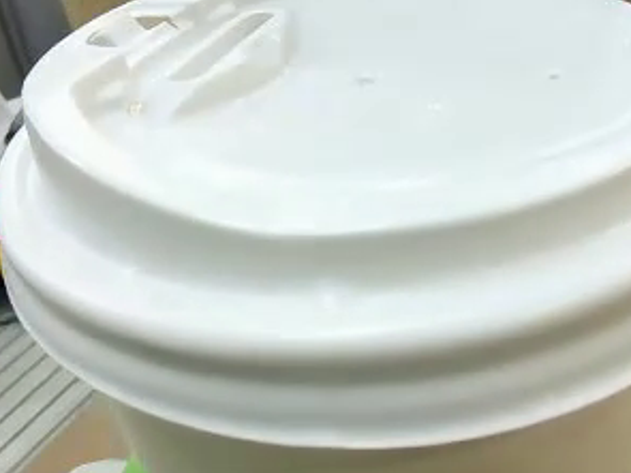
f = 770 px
<question>Tell me if the point at x=364, y=431 is beyond 4 cm from the camera. Return a boolean.</question>
<answer>True</answer>
<question>What's the z-distance of the point at x=13, y=73 from the camera, in cm?</question>
<answer>About 323.5 cm.</answer>
<question>Estimate depth: the point at x=41, y=197. Report lengths in cm.</question>
<answer>About 7.7 cm.</answer>
<question>Between the point at x=339, y=249 and the point at x=484, y=60, which is nearer the lens?</question>
<answer>The point at x=339, y=249.</answer>
<question>Please tell me the depth of the point at x=354, y=444 as seen from the camera. Report lengths in cm.</question>
<answer>About 6.2 cm.</answer>
<question>Guess how far the point at x=332, y=193 is from the lens. Report lengths in cm.</question>
<answer>About 6.4 cm.</answer>
